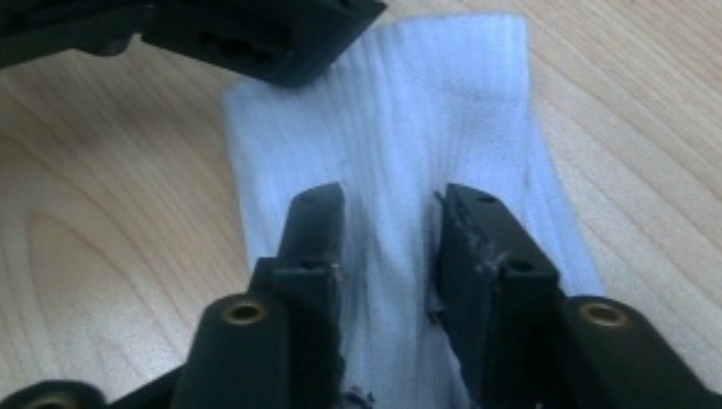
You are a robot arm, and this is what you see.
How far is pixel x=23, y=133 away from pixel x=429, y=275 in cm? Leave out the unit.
11.5
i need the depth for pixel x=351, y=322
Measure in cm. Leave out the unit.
9.2
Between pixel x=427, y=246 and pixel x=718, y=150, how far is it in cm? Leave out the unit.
7.6
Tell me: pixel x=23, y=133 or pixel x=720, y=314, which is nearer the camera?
pixel x=720, y=314
